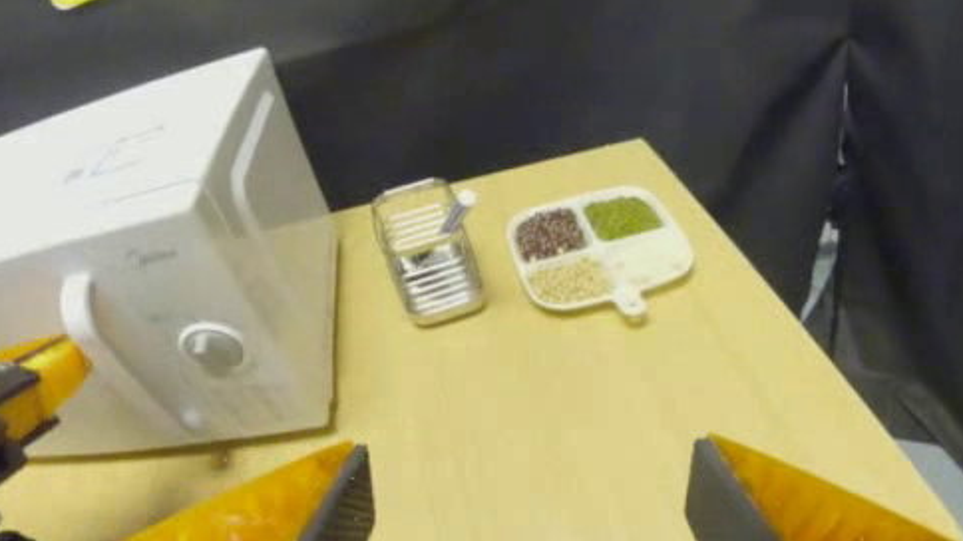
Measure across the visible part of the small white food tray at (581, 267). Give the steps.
Actual span ~ 16.6 cm
Edge pixels: (520, 280), (685, 235)
Apparent span = sqrt((685 - 520)**2 + (280 - 235)**2) = 171 px
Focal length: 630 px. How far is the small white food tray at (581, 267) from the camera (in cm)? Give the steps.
Distance = focal length * actual span / apparent span = 630 * 16.6 / 171 = 61.2 cm
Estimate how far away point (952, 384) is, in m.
0.833
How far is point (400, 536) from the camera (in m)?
0.374
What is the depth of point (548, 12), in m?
0.778
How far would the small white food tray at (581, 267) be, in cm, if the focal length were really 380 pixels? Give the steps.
Distance = focal length * actual span / apparent span = 380 * 16.6 / 171 = 36.9 cm
